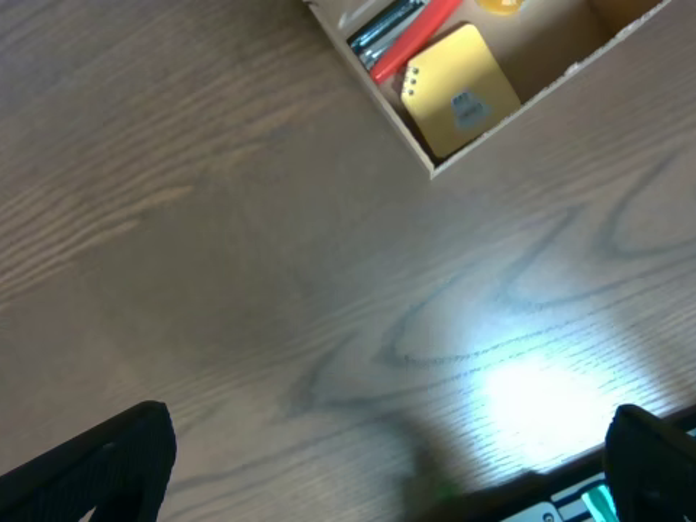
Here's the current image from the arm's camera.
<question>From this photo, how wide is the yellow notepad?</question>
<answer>7.8 centimeters</answer>
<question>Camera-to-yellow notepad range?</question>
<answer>37.5 centimeters</answer>
